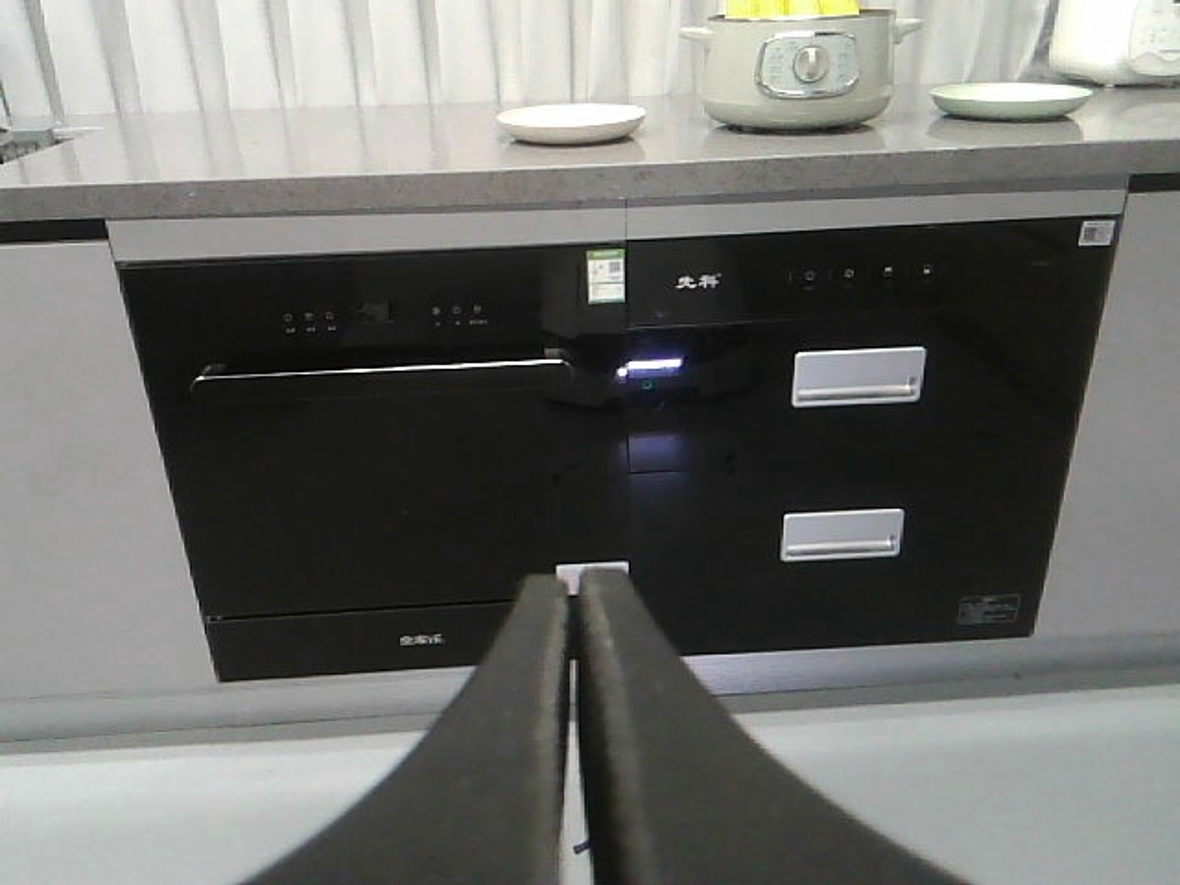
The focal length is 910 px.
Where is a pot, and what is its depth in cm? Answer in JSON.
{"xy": [793, 72], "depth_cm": 108.3}
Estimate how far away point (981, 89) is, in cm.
129.4
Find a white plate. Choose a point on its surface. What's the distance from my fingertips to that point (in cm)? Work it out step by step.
Where the fingertips would meet: pixel (570, 632), depth ≈ 12.0 cm
White plate: pixel (539, 129), depth ≈ 111.5 cm
Forward = object depth - fingertip depth = 111.5 - 12.0 = 99.5 cm
Right of the fingertips ≈ -3.6 cm
Down from the fingertips ≈ -36.8 cm
Straight-line distance = √(forward² + right² + down²) = √(99.5² + (-3.6)² + (-36.8)²) = 106.1 cm
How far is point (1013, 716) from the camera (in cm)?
133.3
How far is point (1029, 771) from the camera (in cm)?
124.2
